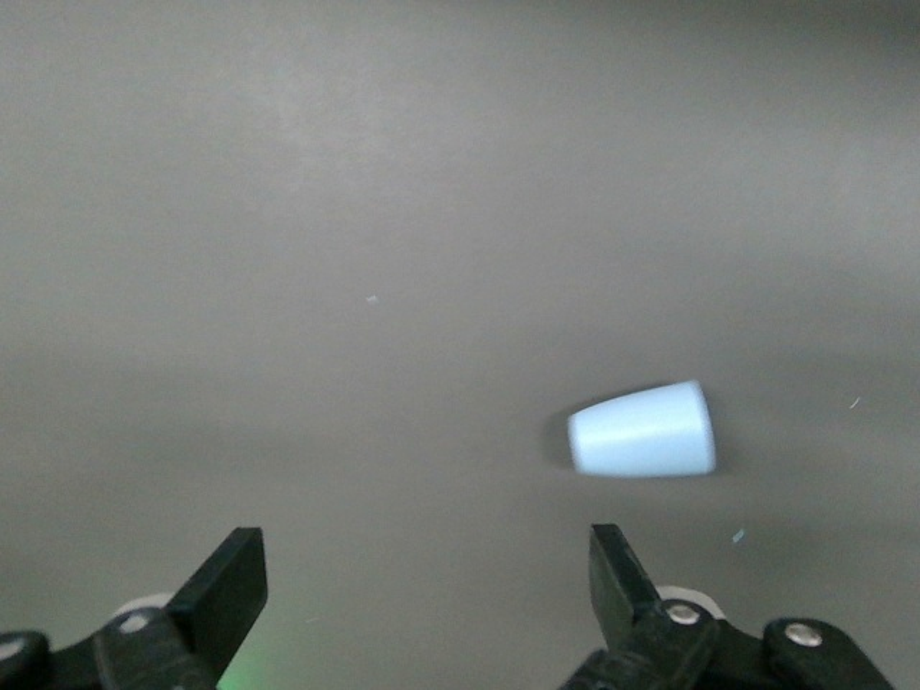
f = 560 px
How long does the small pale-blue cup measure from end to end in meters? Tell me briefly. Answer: Maybe 0.121 m.
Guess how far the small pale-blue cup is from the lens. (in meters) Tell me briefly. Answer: Its depth is about 0.483 m.
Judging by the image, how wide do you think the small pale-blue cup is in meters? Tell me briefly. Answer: 0.075 m or so.
